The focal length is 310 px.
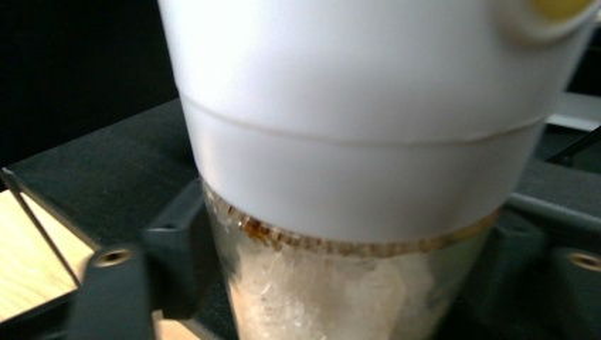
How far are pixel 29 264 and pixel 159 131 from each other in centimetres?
22.5

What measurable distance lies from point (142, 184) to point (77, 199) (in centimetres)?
3.9

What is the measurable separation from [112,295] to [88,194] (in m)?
0.175

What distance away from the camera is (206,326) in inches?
4.21

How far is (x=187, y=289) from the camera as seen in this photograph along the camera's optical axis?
0.075 metres

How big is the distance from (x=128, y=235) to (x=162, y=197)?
0.108 feet

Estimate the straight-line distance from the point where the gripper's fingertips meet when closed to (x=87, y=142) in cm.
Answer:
23.2

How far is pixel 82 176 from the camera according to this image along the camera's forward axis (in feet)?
0.702

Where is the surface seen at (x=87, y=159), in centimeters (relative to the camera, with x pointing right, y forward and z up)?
(-16.0, 23.1, 0.8)

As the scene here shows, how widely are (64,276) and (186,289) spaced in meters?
0.326

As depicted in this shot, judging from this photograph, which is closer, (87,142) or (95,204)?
(95,204)

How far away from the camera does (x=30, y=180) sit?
8.30 inches

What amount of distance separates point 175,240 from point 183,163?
163 millimetres

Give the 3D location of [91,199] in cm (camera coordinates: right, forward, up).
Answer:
(-13.3, 19.5, -1.9)

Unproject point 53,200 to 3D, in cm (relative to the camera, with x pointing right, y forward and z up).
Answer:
(-15.6, 19.4, -2.0)

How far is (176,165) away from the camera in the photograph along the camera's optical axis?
0.730 feet

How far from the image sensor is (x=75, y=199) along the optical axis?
19.5cm

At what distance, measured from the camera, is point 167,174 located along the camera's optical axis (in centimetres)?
21.4

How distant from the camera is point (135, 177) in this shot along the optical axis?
211 mm

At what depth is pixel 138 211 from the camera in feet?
0.605

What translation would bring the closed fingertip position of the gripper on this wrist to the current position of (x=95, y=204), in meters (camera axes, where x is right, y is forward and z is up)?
(-0.136, 0.078, -0.015)
